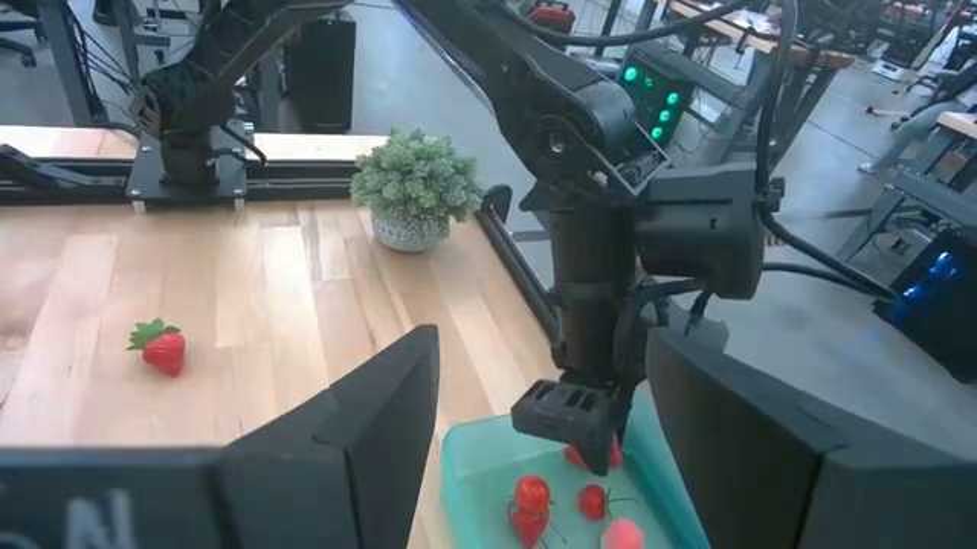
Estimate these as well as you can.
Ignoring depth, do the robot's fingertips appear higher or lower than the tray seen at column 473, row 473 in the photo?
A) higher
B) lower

A

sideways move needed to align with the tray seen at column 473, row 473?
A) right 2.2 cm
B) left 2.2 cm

B

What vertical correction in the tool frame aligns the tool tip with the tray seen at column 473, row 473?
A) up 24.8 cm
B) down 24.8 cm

B

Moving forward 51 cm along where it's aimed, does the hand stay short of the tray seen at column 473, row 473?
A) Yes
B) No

B

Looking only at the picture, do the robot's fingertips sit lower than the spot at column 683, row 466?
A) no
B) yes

A

